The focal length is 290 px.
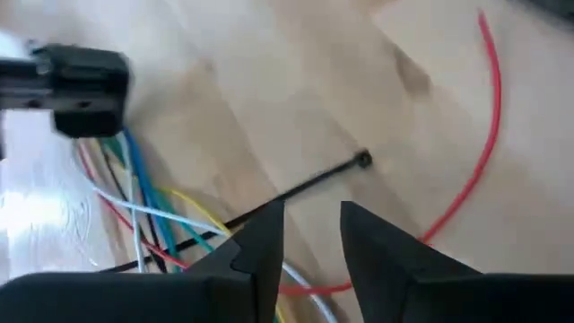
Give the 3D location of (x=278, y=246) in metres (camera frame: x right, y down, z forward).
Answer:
(-0.003, 0.024, 0.083)

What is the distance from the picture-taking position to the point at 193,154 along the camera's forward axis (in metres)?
0.166

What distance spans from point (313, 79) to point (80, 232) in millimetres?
168

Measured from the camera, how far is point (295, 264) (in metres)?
0.130

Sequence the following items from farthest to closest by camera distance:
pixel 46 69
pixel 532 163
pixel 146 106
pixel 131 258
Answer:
1. pixel 146 106
2. pixel 131 258
3. pixel 46 69
4. pixel 532 163

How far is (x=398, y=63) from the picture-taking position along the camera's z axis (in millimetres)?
142

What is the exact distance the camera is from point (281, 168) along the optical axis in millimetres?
146

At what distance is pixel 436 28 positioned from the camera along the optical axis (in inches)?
5.53

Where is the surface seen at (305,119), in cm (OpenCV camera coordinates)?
(0.8, -2.3, 15.0)

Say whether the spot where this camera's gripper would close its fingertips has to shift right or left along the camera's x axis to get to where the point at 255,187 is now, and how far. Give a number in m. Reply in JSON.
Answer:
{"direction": "left", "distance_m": 0.027}

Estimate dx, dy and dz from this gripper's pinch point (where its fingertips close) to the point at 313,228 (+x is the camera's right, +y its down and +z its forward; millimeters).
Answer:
(1, 10, 23)

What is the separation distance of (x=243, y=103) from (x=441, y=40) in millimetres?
106

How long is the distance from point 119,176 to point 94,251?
0.046 m

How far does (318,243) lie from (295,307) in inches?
1.13

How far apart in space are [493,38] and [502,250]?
9.3 centimetres

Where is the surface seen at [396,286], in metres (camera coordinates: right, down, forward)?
(0.025, 0.029, 0.068)

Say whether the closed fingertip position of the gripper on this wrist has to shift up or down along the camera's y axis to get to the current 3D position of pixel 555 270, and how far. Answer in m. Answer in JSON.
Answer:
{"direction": "down", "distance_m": 0.018}

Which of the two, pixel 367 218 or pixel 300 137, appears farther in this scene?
pixel 300 137

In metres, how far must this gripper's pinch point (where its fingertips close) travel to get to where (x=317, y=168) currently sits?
0.035

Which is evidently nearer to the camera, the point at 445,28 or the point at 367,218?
the point at 367,218

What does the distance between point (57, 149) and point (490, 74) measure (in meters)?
0.270

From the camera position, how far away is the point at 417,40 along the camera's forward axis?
0.465ft

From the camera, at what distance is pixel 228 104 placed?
0.169 m

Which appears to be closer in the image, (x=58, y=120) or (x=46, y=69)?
(x=46, y=69)

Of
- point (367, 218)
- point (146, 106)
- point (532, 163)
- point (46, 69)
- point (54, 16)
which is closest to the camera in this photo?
point (367, 218)

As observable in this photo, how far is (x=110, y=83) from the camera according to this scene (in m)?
0.153

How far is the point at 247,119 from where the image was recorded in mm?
161
